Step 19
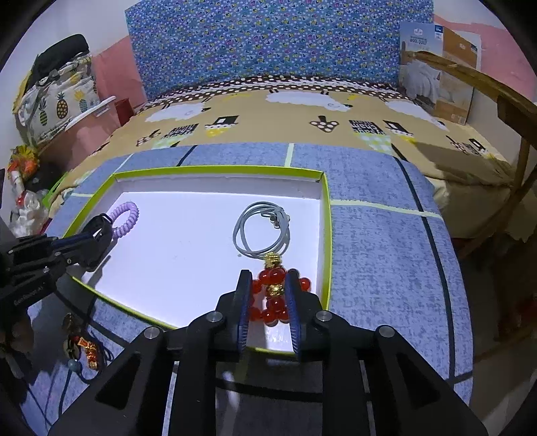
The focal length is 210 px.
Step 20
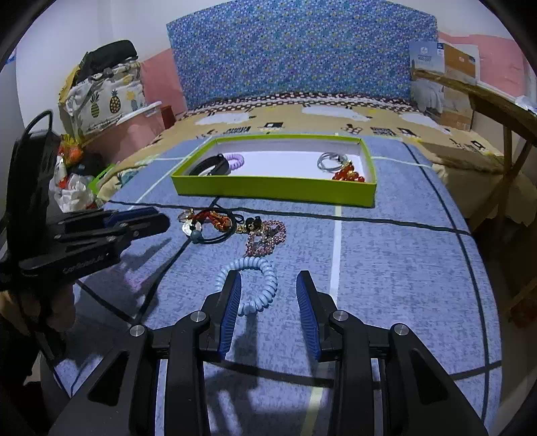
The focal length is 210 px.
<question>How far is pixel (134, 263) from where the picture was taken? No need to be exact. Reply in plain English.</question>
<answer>20 centimetres, roughly.</answer>
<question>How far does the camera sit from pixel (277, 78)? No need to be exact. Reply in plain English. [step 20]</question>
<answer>Roughly 113 centimetres.</answer>
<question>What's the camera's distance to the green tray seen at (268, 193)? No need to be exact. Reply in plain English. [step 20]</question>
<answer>The green tray seen at (268, 193) sits about 25 centimetres away.</answer>
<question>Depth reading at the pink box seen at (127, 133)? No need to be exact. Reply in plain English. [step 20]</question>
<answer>About 85 centimetres from the camera.</answer>
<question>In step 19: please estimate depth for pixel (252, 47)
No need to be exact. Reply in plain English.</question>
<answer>It's about 85 centimetres away.</answer>
